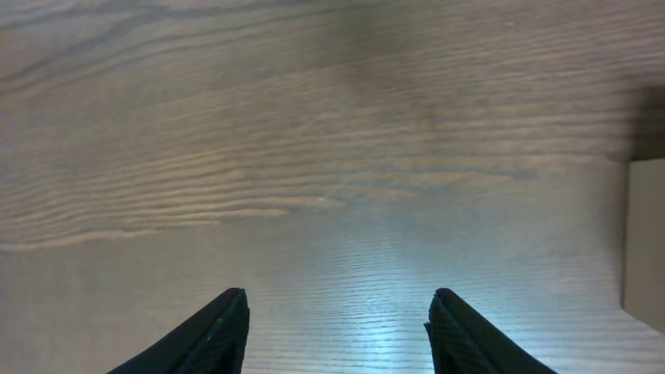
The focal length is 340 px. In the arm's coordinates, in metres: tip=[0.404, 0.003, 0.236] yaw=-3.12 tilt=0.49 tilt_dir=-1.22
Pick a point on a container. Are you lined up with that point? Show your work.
Container: at (646, 244)
Going straight down, the gripper lands at: (375, 223)
Error right in the picture ≈ 0.222 m
Error up in the picture ≈ -0.009 m
Picture right, in the arm's axes = (cos(yaw), sin(yaw)) = (cos(-3.12), sin(-3.12)) = (-1.000, -0.022)
Picture up, in the arm's axes = (-sin(yaw), cos(yaw)) = (0.022, -1.000)
Move = error right × picture right + error up × picture up = 0.222 × (-1.000, -0.022) + (-0.009) × (0.022, -1.000) = (-0.222, 0.004) m
Target = tip + move = (0.404, 0.003) + (-0.222, 0.004) = (0.182, 0.007) m
Distance to move = √((-0.222)² + 0.004²) = 0.222 m
Lined up (within 0.02 m)? 0.222 ≥ 0.02, so no
